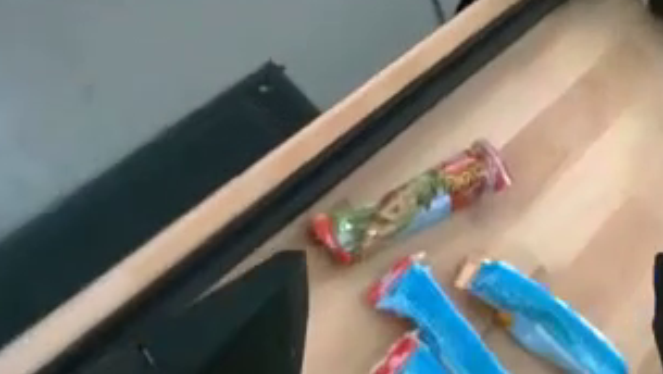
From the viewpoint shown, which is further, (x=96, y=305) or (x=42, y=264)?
(x=42, y=264)

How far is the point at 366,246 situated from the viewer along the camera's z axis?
420mm

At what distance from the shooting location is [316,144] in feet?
1.473

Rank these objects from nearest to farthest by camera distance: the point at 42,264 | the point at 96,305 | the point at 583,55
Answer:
the point at 96,305 < the point at 583,55 < the point at 42,264

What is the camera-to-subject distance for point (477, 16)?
0.513 m

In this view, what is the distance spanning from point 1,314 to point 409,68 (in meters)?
0.482

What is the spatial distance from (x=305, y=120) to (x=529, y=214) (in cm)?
42.9

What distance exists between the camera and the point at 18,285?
0.732 m

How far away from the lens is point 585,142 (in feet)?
1.621

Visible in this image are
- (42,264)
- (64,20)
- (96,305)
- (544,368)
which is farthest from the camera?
(64,20)

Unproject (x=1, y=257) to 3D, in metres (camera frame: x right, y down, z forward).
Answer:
(-0.323, 0.069, 0.740)

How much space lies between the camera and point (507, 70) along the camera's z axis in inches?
19.91

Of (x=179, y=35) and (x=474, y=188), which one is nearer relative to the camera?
(x=474, y=188)

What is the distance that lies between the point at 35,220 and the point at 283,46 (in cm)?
81.0

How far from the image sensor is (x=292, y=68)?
145.6 centimetres

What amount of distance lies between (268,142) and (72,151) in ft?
2.080

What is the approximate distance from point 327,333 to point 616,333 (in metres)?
0.189

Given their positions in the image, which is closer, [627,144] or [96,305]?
[96,305]

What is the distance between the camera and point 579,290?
1.474ft

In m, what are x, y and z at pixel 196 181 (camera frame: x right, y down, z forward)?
(-0.145, -0.007, 0.798)

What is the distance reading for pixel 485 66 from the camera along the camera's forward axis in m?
0.504

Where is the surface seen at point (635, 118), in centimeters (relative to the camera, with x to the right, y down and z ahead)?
(23.1, -5.2, 50.9)

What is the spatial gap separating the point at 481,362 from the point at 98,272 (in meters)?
0.471
